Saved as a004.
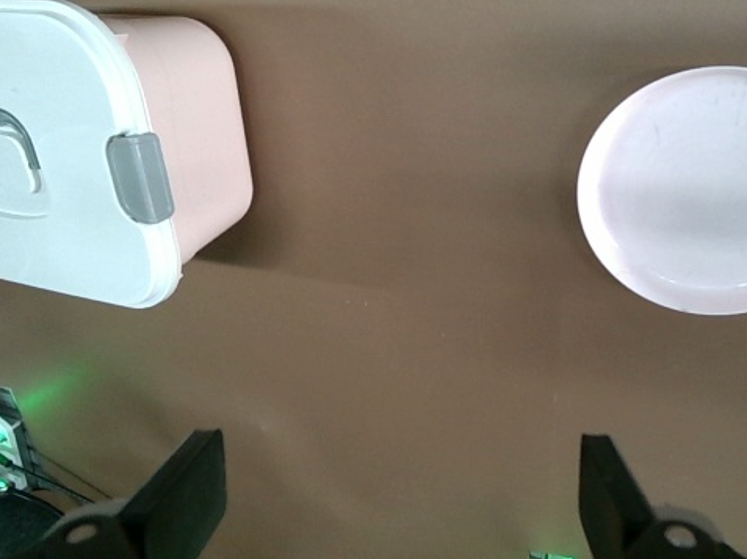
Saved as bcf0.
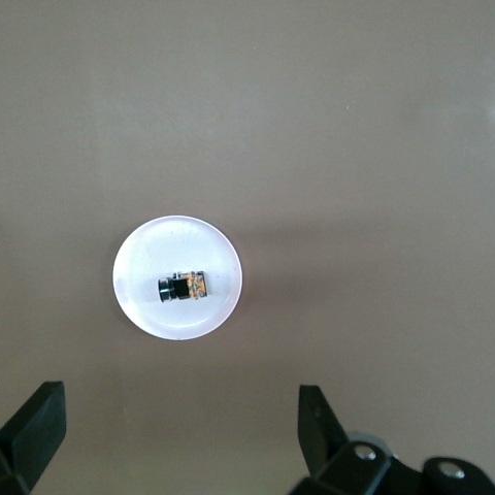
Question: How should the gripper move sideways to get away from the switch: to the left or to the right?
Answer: right

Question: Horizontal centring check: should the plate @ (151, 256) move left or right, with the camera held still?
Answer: right

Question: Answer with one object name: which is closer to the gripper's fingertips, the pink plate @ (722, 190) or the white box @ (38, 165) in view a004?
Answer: pink plate

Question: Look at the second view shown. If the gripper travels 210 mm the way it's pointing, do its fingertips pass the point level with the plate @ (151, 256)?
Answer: No

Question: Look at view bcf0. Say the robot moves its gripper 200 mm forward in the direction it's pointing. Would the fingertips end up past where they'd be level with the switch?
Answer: No

